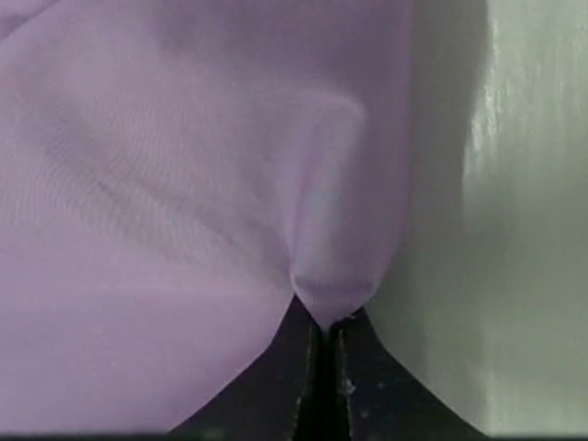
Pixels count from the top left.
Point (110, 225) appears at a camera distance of 16.1 cm.
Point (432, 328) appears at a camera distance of 14.2 cm.
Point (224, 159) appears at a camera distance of 14.2 cm.
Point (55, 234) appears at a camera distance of 17.0 cm.
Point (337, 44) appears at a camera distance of 12.3 cm.
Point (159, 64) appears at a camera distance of 13.8 cm.
